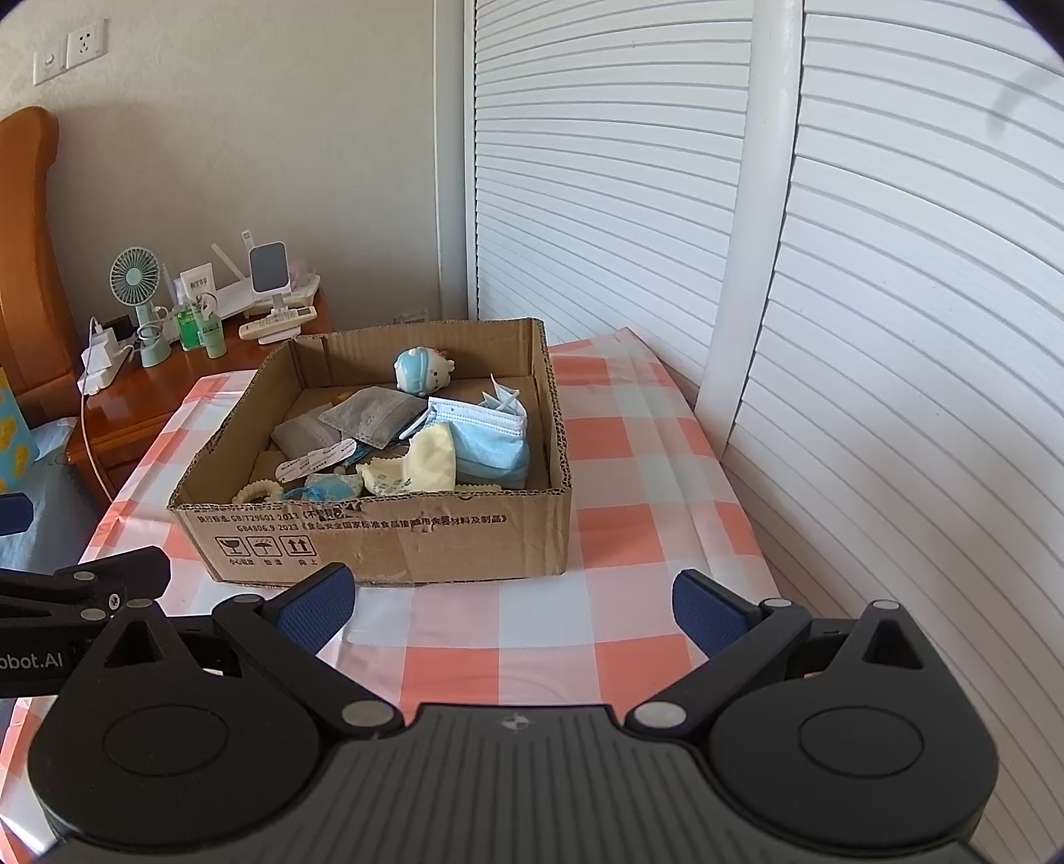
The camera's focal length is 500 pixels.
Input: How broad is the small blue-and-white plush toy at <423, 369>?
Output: 0.053 m.
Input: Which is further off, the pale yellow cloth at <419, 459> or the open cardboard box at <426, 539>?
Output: The pale yellow cloth.
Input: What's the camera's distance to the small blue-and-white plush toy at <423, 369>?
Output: 0.435 m.
